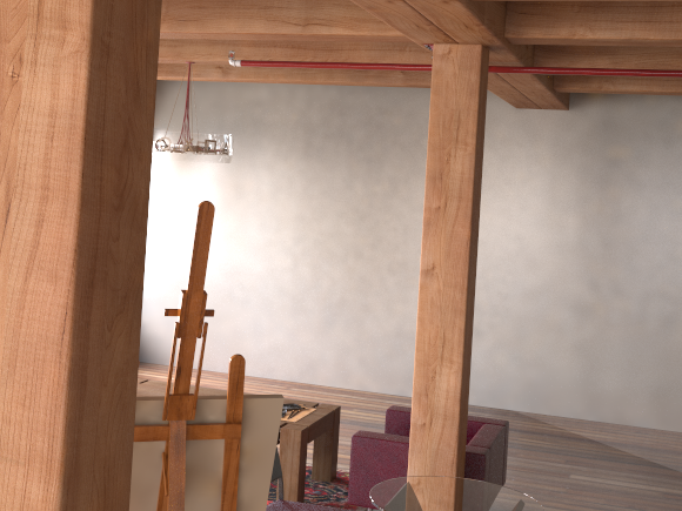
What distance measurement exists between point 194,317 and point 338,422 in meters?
5.02

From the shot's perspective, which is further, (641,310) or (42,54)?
(641,310)

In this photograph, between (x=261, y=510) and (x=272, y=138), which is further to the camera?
(x=272, y=138)

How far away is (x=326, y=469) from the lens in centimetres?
779

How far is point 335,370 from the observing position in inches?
449

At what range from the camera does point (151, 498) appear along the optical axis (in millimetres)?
3115

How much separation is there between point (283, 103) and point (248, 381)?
3.05 metres

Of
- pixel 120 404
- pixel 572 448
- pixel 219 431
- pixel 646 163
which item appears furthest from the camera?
pixel 646 163

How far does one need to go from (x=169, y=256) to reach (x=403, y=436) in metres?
5.66

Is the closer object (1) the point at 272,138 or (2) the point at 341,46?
(2) the point at 341,46

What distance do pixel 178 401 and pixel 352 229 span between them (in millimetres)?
8311

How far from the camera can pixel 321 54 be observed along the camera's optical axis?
792 cm

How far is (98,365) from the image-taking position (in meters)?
2.09

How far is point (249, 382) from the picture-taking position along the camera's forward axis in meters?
11.3

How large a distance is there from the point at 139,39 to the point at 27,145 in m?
0.33

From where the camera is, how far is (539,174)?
35.0 ft

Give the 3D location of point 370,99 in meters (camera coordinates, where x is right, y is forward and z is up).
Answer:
(0.32, 11.13, 1.68)

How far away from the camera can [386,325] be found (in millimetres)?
11207

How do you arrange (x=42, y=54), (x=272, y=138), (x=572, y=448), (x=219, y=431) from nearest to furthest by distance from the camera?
1. (x=42, y=54)
2. (x=219, y=431)
3. (x=572, y=448)
4. (x=272, y=138)

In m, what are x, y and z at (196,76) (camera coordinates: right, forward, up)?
(-1.38, 9.82, 1.71)

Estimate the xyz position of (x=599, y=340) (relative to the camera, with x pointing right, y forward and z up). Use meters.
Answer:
(2.56, 10.58, -0.83)

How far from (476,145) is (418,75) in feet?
10.4

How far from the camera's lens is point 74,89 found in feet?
6.41
